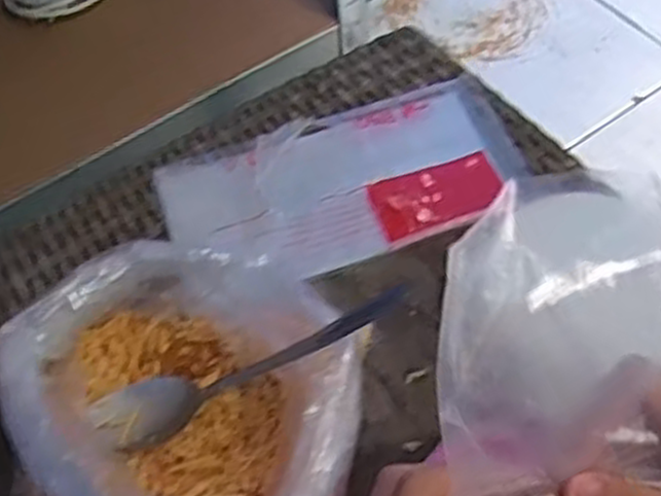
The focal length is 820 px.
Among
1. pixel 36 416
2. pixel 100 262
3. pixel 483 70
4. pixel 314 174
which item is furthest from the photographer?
pixel 483 70

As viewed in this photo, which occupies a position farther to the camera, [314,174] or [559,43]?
[559,43]

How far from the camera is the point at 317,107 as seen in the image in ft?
1.80

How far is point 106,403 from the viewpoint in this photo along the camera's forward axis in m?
0.39

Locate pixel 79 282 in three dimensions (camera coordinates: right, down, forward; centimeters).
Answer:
(-11.3, 1.6, 37.4)

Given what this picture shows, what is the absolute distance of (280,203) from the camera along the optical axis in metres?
0.50

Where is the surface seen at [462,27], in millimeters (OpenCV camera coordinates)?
(189, -317, 1172)

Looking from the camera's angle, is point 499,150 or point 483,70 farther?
point 483,70

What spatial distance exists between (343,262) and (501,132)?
0.14 meters

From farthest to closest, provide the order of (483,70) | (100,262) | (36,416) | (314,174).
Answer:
(483,70) > (314,174) > (100,262) > (36,416)

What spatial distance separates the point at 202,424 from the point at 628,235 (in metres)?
0.24

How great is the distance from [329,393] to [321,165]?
0.20 metres

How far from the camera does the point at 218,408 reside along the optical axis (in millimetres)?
395

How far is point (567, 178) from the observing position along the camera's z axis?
496 mm

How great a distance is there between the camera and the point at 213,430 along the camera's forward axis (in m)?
0.39

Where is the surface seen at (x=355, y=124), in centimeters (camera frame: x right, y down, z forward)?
(1.6, -8.0, 52.6)

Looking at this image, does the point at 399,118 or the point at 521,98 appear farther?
the point at 521,98

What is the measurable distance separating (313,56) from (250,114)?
13.39 inches

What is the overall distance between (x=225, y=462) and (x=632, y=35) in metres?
0.98

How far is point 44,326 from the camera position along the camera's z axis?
360 millimetres

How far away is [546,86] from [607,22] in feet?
0.41

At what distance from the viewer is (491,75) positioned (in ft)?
3.78

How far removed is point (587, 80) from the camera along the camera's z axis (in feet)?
3.77
